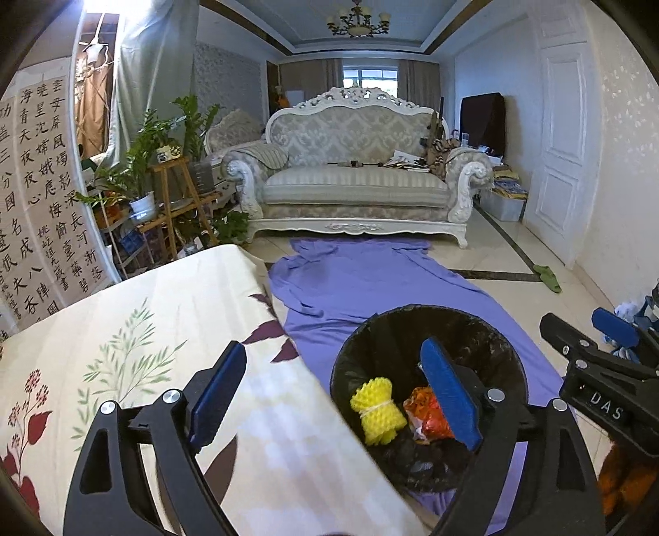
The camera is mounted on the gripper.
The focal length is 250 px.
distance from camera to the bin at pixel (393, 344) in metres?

Approx. 0.39 m

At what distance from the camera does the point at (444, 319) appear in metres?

Approx. 0.38 m

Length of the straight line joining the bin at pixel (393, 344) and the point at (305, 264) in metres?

Approx. 1.20 m

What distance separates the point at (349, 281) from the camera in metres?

Approx. 1.38 m

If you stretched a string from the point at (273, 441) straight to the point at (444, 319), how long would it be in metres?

Approx. 0.32 m

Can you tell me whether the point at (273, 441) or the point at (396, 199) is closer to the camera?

The point at (273, 441)

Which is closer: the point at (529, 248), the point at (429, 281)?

The point at (429, 281)

